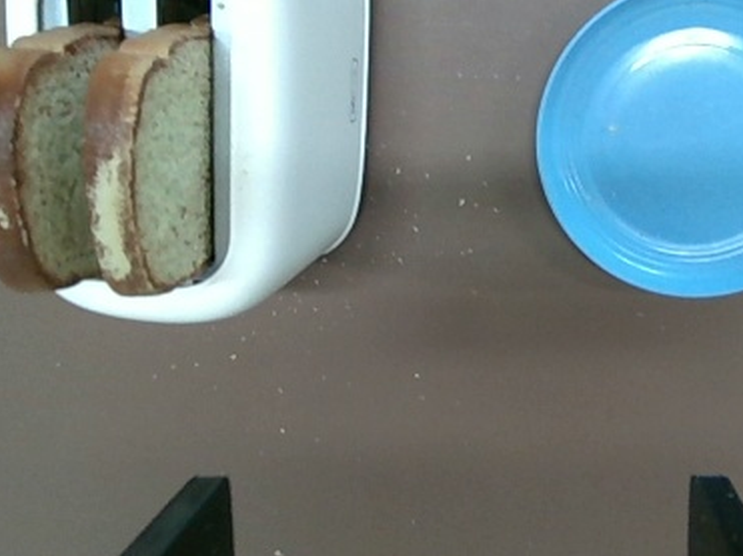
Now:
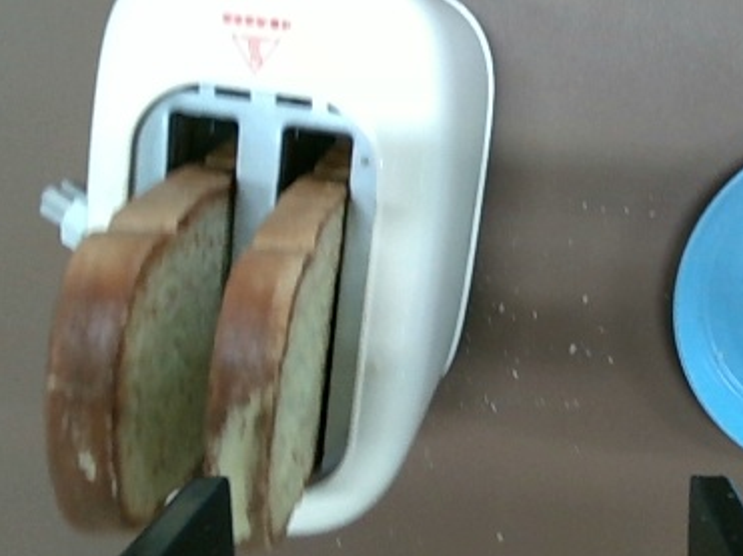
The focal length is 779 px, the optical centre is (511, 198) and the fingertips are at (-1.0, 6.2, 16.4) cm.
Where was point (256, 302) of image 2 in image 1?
[113, 83]
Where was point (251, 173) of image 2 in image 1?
[134, 23]
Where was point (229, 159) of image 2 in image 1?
[119, 18]
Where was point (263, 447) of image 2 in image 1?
[127, 190]
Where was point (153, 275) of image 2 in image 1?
[43, 80]
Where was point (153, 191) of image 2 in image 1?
[49, 30]
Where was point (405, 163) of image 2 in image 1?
[253, 3]
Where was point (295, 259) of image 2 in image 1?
[147, 58]
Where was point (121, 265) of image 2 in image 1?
[13, 67]
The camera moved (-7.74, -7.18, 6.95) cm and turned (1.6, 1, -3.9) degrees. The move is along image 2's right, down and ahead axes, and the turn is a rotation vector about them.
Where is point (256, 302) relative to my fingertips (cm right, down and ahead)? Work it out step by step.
Match in image 1: (113, 83)
Lens distortion: small
Corrected for the turn = (113, 83) rotated by (-1.6, -1, 3.9) degrees = (106, 77)
Disparity in y = 77 − 302 = -225 px
Pixels from centre = 77 − 198 = -121 px
Depth = (focal length × move down − pixels from centre × move ahead) ÷ disparity = (779 × (-7.18) − (-121) × 6.95) ÷ (-225) = (-5593.22 − (-840.95)) ÷ (-225) = -4752.27 ÷ (-225) = 21.1 cm
Right of the camera = (x − centre x) × depth ÷ focal length = (256 − 511) × 21.1 ÷ 779 = -6.9 cm
Down from the camera = (y − centre y) × depth ÷ focal length = (302 − 198) × 21.1 ÷ 779 = 2.8 cm
From the fingertips = (right, down, depth) − fingertips = (-6.9, 2.8, 21.1) − (-1.0, 6.2, 16.4) = (-5.9, -3.4, 4.7) cm
If I closed now, would that point be between the fingertips? no
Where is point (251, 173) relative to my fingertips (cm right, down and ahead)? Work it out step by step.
Match in image 1: (134, 23)
Lens distortion: small
Corrected for the turn = (134, 23) rotated by (-1.6, -1, 3.9) degrees = (132, 19)
Disparity in y = 19 − 173 = -154 px
Pixels from centre = 19 − 198 = -179 px
Depth = (focal length × move down − pixels from centre × move ahead) ÷ disparity = (779 × (-7.18) − (-179) × 6.95) ÷ (-154) = (-5593.22 − (-1244.05)) ÷ (-154) = -4349.17 ÷ (-154) = 28.2 cm
Right of the camera = (x − centre x) × depth ÷ focal length = (251 − 511) × 28.2 ÷ 779 = -9.4 cm
Down from the camera = (y − centre y) × depth ÷ focal length = (173 − 198) × 28.2 ÷ 779 = -0.9 cm
From the fingertips = (right, down, depth) − fingertips = (-9.4, -0.9, 28.2) − (-1.0, 6.2, 16.4) = (-8.4, -7.1, 11.8) cm
If I closed now, would that point be between the fingertips? no
